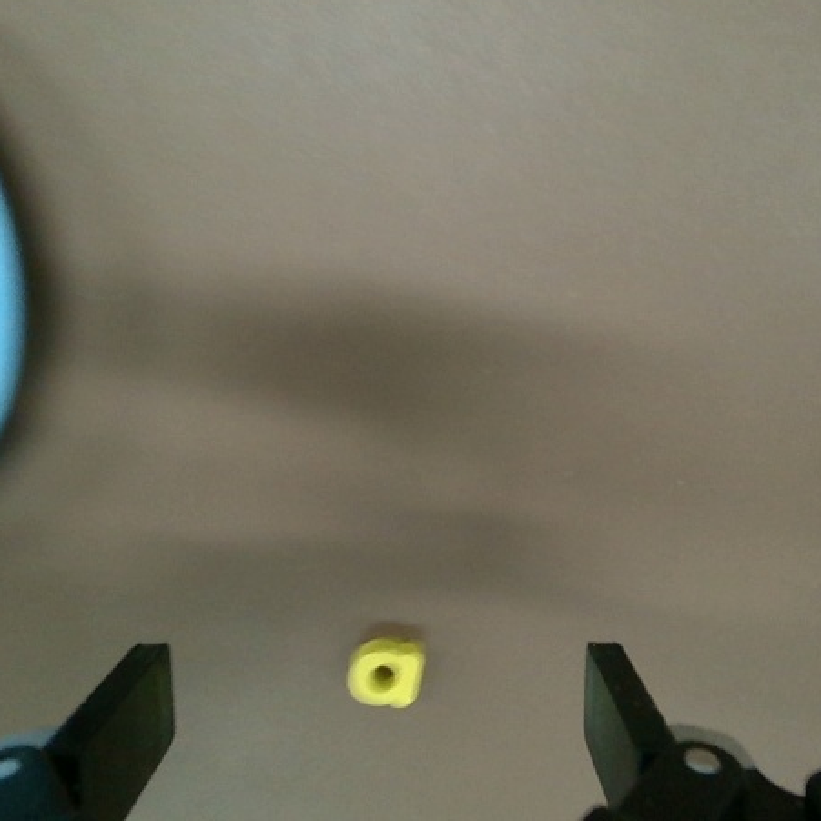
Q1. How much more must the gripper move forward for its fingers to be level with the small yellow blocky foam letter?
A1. The small yellow blocky foam letter is 9.9 cm ahead.

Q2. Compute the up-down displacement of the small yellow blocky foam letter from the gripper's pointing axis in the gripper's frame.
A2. Go 5.5 cm down.

